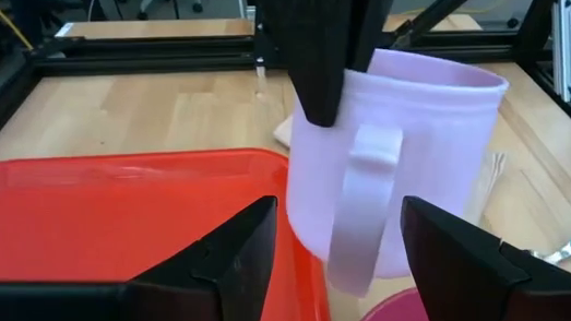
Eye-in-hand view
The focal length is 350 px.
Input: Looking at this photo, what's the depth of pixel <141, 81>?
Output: 19.6 in
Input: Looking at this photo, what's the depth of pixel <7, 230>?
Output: 13.2 in
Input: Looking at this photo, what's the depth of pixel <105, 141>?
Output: 16.4 in
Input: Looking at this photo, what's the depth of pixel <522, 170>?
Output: 14.3 in
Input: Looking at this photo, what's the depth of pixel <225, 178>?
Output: 14.6 in
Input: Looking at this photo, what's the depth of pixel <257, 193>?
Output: 14.0 in
